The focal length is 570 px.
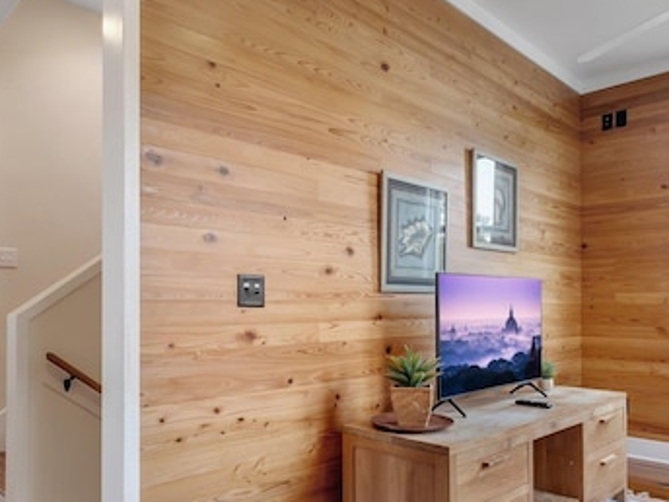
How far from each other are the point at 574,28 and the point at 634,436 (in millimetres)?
2750

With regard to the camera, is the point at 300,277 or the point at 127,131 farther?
the point at 300,277

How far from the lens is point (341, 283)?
94.6 inches

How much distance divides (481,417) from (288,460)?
851 millimetres

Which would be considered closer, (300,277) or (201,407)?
(201,407)

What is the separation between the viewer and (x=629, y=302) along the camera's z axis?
408 centimetres

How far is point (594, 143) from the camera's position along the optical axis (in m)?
4.37

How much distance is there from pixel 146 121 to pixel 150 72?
158 mm

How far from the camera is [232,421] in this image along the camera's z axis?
1.96m

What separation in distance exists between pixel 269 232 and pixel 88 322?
1.19m

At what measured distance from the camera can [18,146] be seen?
343cm

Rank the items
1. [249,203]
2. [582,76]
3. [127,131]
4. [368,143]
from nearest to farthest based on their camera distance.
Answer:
[127,131], [249,203], [368,143], [582,76]

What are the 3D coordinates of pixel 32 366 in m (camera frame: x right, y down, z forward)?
(-1.35, 0.52, 2.49)

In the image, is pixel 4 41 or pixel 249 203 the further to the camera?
pixel 4 41

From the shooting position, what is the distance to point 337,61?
2.48 meters

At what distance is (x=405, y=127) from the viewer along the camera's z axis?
2.79 meters

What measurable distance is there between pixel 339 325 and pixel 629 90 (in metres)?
3.16

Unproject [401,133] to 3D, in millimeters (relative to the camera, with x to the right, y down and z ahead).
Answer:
(317, -551, 2764)

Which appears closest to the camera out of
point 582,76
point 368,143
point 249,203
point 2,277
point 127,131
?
point 127,131

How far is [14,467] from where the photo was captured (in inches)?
94.3

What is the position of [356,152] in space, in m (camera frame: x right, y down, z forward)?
(0.10, -0.42, 2.52)

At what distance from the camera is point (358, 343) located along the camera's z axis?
2454mm

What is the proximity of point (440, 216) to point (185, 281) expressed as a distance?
1515 mm
